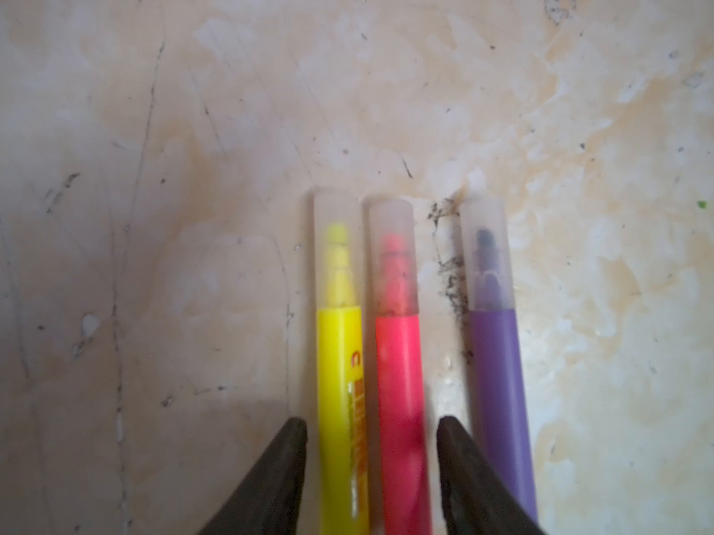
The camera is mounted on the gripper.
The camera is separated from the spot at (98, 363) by 103mm.
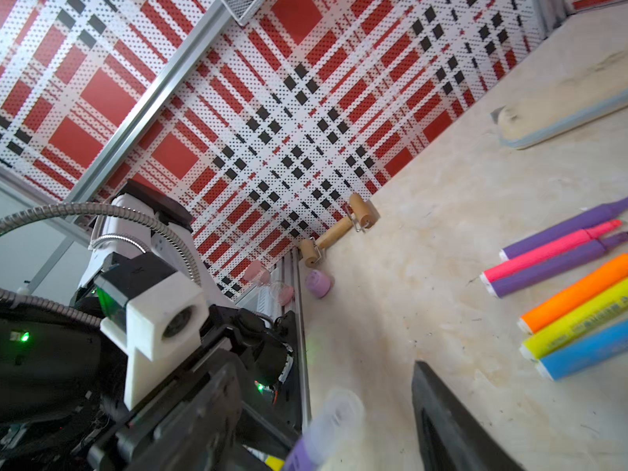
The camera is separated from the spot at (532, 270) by 252mm.
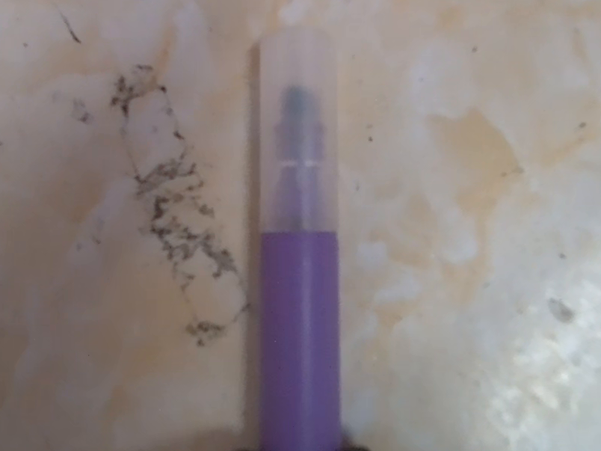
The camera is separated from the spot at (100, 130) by 107mm.
